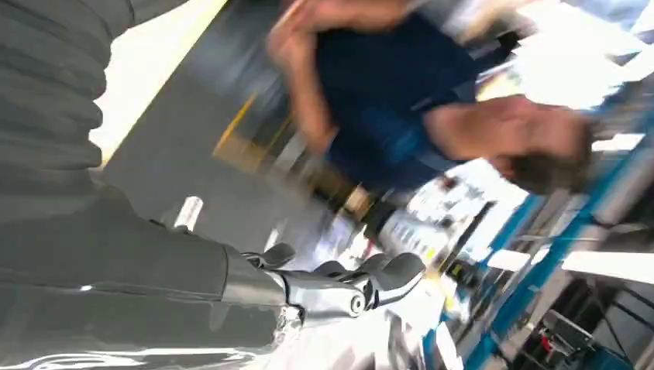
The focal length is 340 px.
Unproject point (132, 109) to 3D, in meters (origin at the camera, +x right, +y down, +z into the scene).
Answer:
(-0.317, -0.123, 0.544)

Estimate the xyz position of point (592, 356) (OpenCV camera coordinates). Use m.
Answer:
(1.288, 0.835, 1.607)

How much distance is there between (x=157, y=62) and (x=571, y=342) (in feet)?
7.128

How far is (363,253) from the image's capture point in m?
2.026

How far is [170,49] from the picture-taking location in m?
0.539

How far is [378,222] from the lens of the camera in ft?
6.668

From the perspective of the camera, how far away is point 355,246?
2048 mm

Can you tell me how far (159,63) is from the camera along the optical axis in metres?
0.537

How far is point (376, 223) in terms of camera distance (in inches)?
80.07

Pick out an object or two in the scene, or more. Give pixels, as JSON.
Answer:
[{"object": "blurred person", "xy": [401, 115]}]

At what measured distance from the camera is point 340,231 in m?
2.092

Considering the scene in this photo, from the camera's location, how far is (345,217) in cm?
209.0

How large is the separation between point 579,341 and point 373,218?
121.1cm
